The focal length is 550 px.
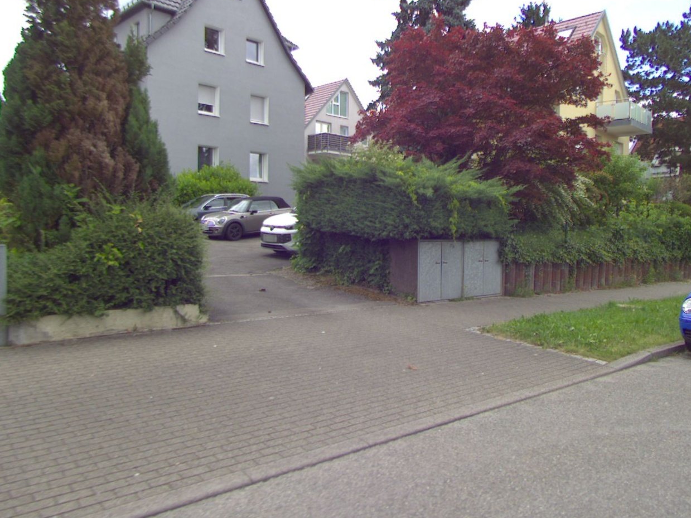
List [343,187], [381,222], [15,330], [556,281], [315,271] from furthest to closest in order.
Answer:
[556,281] > [315,271] > [343,187] > [381,222] > [15,330]

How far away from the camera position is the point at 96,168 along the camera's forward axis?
784cm

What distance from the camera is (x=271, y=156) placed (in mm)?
28535

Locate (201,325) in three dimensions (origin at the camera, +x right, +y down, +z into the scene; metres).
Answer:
(-2.05, 0.90, 7.90)

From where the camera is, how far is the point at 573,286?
568 inches

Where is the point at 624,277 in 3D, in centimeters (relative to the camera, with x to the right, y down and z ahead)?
(821, 51, 1621)

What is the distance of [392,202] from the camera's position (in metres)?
10.7

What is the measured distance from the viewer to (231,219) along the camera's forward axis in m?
19.1

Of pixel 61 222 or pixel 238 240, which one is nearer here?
pixel 61 222

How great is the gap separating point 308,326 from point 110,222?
3031 millimetres

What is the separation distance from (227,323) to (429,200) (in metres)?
4.47

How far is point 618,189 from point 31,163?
738 inches

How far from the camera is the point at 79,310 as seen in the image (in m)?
7.04

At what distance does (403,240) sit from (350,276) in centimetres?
179

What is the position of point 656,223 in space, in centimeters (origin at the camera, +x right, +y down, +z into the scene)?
(1005, -110, 1779)

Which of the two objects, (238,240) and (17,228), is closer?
(17,228)

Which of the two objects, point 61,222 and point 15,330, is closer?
point 15,330

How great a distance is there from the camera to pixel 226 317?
8.54m

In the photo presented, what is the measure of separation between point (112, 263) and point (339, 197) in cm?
579

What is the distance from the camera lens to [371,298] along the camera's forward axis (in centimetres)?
1101

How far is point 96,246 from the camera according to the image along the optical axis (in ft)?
23.3

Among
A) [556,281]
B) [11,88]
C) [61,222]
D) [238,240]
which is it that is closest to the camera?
[61,222]

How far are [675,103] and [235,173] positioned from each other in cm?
2580
